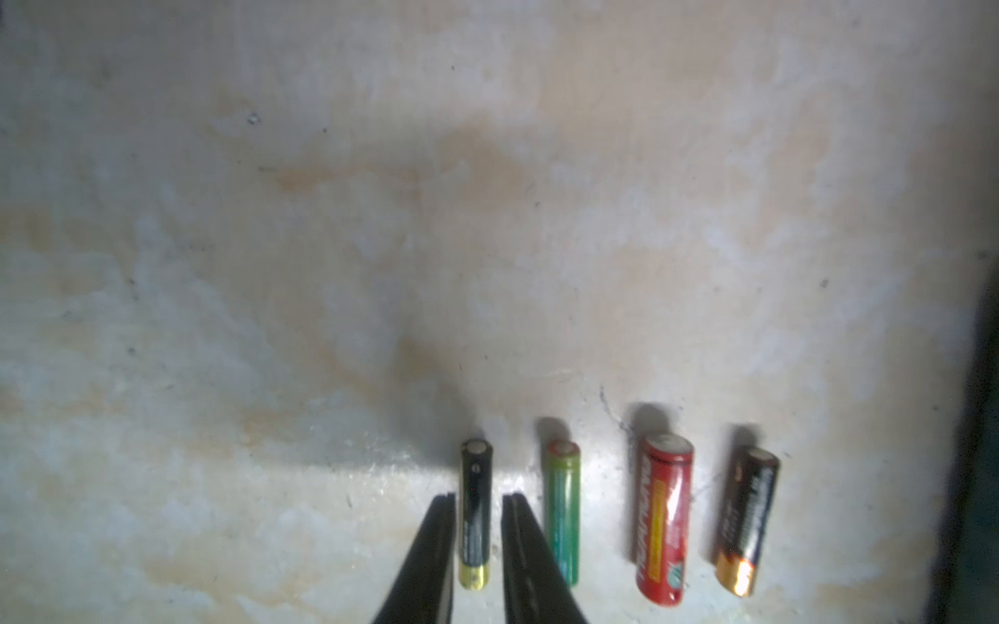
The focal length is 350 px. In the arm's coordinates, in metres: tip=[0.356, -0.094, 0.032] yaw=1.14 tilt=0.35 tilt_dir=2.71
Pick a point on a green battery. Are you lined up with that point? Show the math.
Green battery: pixel (563, 466)
Where the gripper would land: (487, 489)
Offset right in the image ≈ 0.022 m
Offset up in the image ≈ 0.008 m
Image right, in the arm's axes = (cos(yaw), sin(yaw)) = (cos(1.14), sin(1.14)) = (0.418, 0.909)
Image up, in the arm's axes = (-sin(yaw), cos(yaw)) = (-0.909, 0.418)
Move = offset right · image right + offset up · image up = 0.022 · (0.418, 0.909) + 0.008 · (-0.909, 0.418) = (0.002, 0.023) m
Goal = tip + move = (0.356, -0.094) + (0.002, 0.023) = (0.358, -0.071) m
Distance to move = √(0.002² + 0.023²) = 0.023 m
Lined up (within 0.02 m)? 0.023 ≥ 0.02, so no
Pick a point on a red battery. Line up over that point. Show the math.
Red battery: pixel (667, 451)
Where the gripper would land: (487, 489)
Offset right in the image ≈ 0.051 m
Offset up in the image ≈ 0.013 m
Image right, in the arm's axes = (cos(yaw), sin(yaw)) = (cos(1.14), sin(1.14)) = (0.418, 0.909)
Image up, in the arm's axes = (-sin(yaw), cos(yaw)) = (-0.909, 0.418)
Move = offset right · image right + offset up · image up = 0.051 · (0.418, 0.909) + 0.013 · (-0.909, 0.418) = (0.010, 0.052) m
Goal = tip + move = (0.356, -0.094) + (0.010, 0.052) = (0.366, -0.042) m
Distance to move = √(0.010² + 0.052²) = 0.053 m
Already lined up (within 0.02 m)? 0.053 ≥ 0.02, so no
